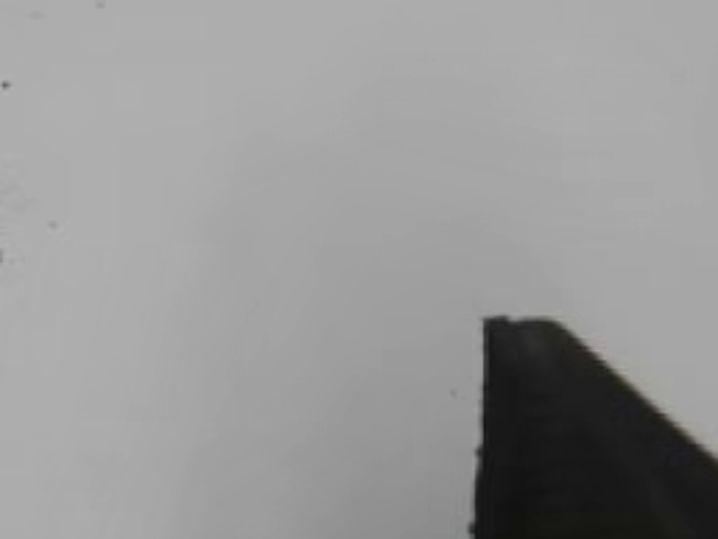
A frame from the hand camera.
How far back from the lens is the surface at (x=286, y=328)? I need it in inches. Format: JSON
=> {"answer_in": 15.8}
Work out how far the surface at (x=342, y=107) is from the camera's viewpoint. I need it in inches. Format: JSON
=> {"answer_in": 17.5}
I need to know: is the surface at (x=518, y=146) over 30 inches from the camera? Format: JSON
=> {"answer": false}
Give the depth of the surface at (x=487, y=196) relative to the camera. I need it in inches. Format: JSON
=> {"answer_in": 17.0}
Could you check if the surface at (x=283, y=428) is closer to the camera than 8 inches? Format: JSON
=> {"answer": false}
What's the additional depth of the surface at (x=448, y=99) compared with the surface at (x=518, y=395)? I need it in inches. Format: JSON
=> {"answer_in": 13.4}
